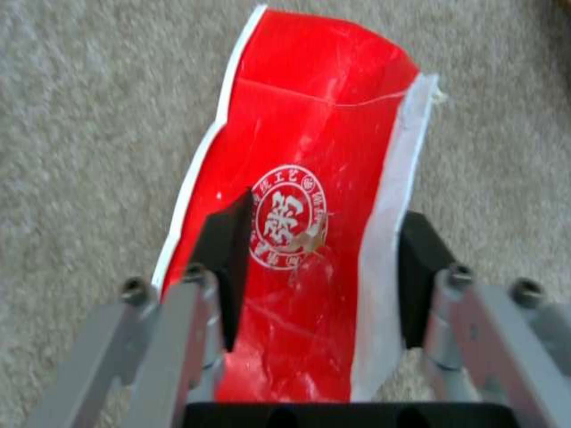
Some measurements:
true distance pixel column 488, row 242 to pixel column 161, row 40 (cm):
22.2
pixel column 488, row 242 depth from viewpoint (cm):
18.8
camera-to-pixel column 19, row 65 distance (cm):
14.6
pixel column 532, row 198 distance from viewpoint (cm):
20.1
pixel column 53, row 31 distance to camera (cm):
15.1
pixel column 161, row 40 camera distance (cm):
16.3
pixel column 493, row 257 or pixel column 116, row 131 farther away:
pixel column 493, row 257
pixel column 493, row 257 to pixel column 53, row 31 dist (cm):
27.5
